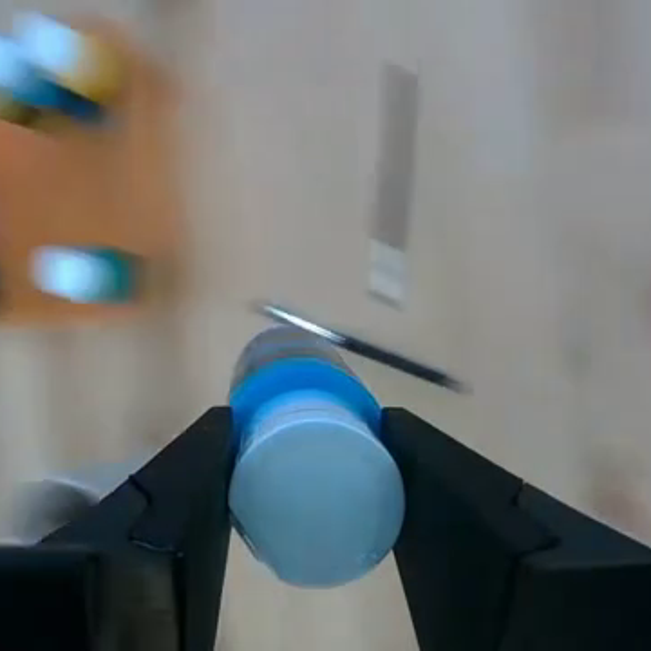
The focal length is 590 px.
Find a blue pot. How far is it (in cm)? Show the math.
Position in the image: (311, 465)
Endpoints: (235, 456), (391, 456)
Size in pixels = 391 - 235 = 156 px
True size ≈ 2.4 cm
Depth = focal length * true size / size in pixels = 590 * 2.4 / 156 = 9.1 cm
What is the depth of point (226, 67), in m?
0.391
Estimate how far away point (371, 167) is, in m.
0.362
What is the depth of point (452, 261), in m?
0.349
